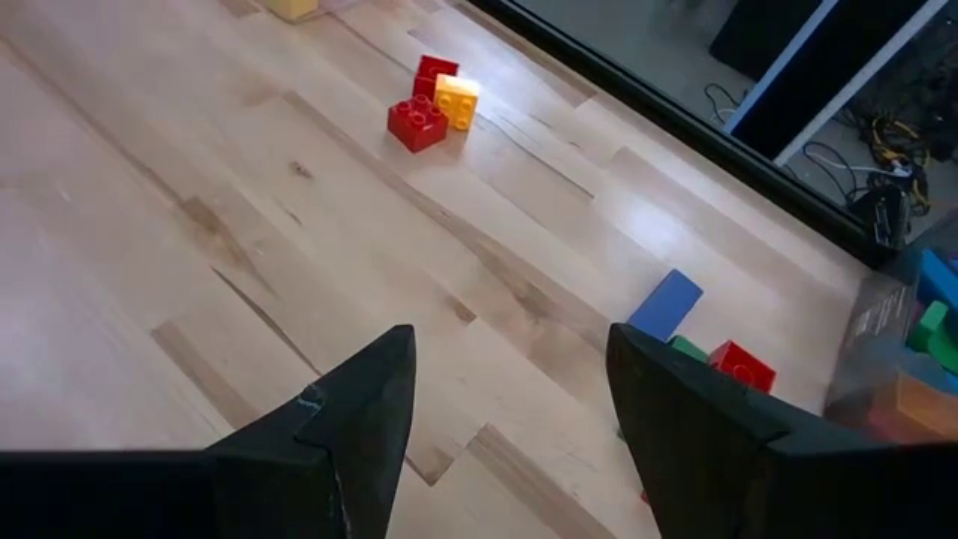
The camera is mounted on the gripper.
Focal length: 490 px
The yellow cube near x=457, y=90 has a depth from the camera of 355 mm.
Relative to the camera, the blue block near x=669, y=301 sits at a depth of 308 mm.
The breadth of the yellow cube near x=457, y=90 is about 30 mm.
